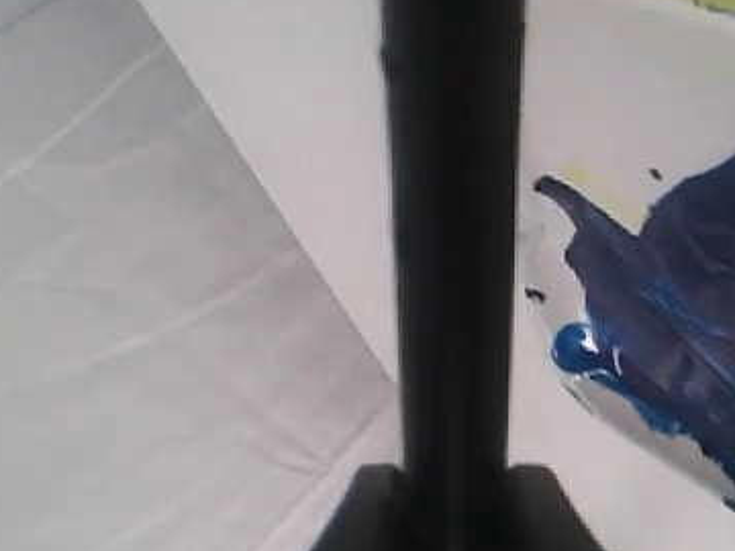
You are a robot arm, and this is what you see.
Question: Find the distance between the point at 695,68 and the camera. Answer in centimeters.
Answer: 17.6 cm

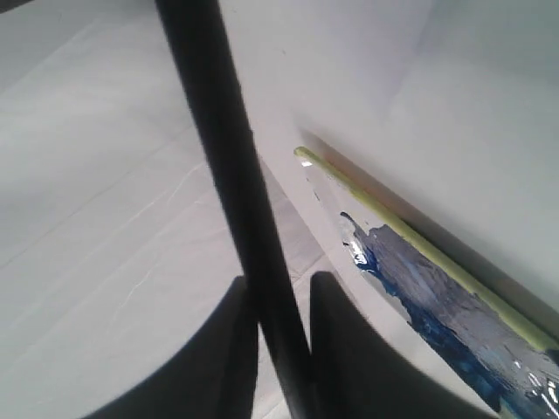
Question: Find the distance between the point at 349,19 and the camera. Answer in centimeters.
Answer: 14.1 cm

